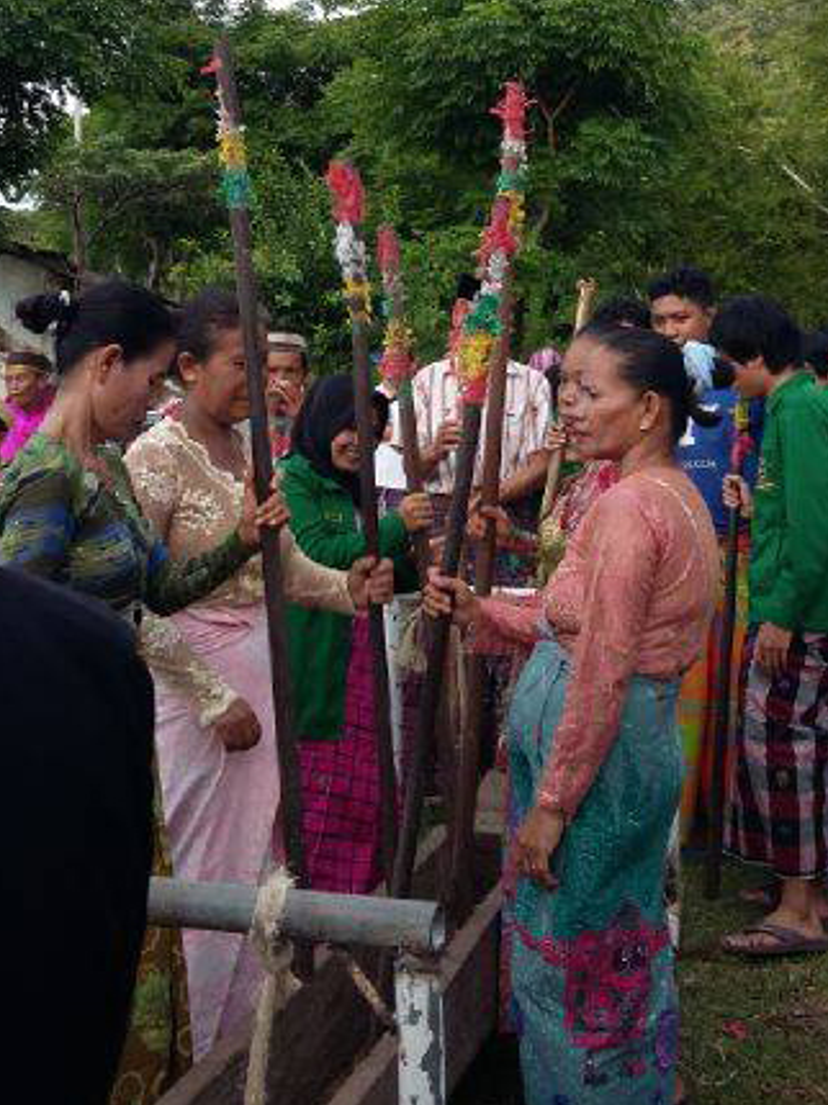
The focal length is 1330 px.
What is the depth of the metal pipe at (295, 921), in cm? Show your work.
Opposite edges: (148, 900), (446, 930)
Physical span ≈ 30.9 cm
Span in pixels = √((446 − 148)² + (930 − 900)²) = 300 px
Depth = focal length × physical span ÷ span in pixels = 1330 × 30.9 ÷ 300 = 137.0 cm
